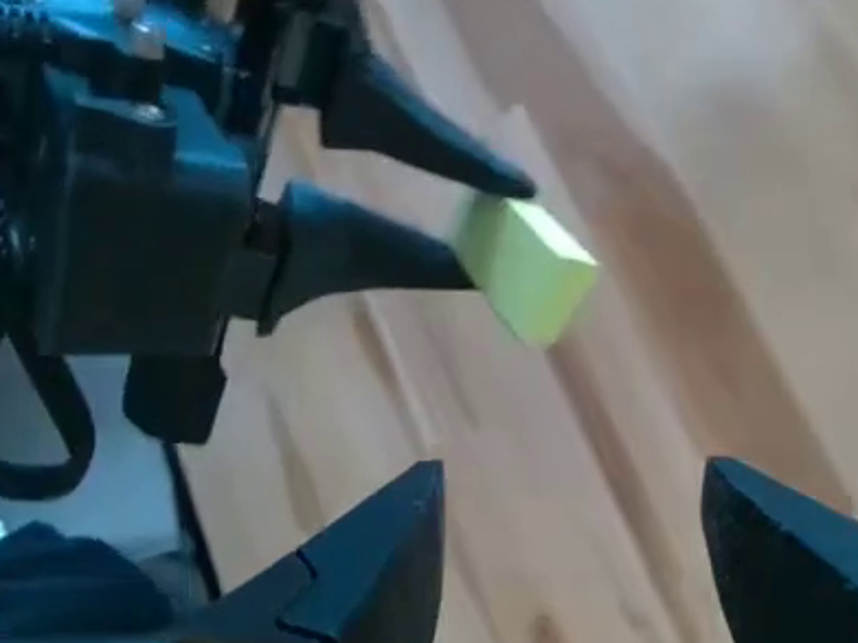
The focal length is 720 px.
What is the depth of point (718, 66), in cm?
26.5
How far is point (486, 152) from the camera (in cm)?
21.4
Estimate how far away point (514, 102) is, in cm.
32.0
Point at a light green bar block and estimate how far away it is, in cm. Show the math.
Position in the image: (532, 266)
Endpoints: (485, 296), (558, 224)
Span in the image = sqrt((558 - 485)**2 + (296 - 224)**2) = 103 px
Actual span ~ 3.3 cm
Distance = focal length * actual span / span in the image = 720 * 3.3 / 103 = 23.1 cm
